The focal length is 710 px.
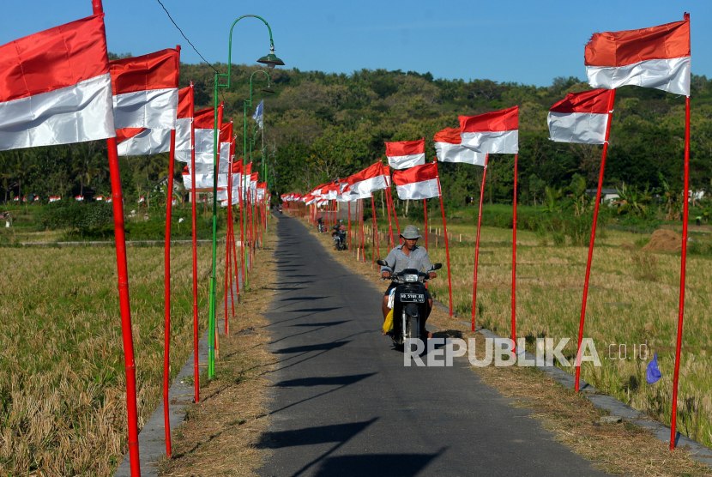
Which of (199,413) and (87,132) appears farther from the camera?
(199,413)

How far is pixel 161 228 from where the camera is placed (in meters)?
47.8

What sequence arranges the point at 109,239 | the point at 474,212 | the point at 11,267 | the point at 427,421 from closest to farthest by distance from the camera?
the point at 427,421 → the point at 11,267 → the point at 109,239 → the point at 474,212

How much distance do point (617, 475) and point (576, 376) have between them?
2692 mm

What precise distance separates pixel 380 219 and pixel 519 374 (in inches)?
2477

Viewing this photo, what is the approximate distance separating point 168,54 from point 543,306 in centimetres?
1145

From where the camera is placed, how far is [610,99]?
24.6 ft

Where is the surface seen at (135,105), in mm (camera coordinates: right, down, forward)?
(-1802, -1085, 5805)

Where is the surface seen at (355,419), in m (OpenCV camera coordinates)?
(0.00, 1.72, 6.73)

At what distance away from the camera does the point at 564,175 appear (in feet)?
260

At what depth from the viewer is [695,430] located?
6.64 meters

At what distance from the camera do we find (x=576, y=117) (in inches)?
308

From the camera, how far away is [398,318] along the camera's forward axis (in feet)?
32.8

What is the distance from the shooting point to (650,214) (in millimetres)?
52219

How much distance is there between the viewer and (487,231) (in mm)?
54406

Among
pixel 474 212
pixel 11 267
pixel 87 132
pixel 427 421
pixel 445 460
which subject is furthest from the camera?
pixel 474 212

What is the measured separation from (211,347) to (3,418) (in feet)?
7.42

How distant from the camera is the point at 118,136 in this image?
7047mm

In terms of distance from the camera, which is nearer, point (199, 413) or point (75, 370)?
point (199, 413)

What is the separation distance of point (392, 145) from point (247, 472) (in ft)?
44.1

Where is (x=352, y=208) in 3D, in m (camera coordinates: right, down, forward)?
(-0.39, -3.05, 71.00)

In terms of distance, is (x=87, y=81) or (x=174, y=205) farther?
(x=174, y=205)

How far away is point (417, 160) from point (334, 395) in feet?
35.7
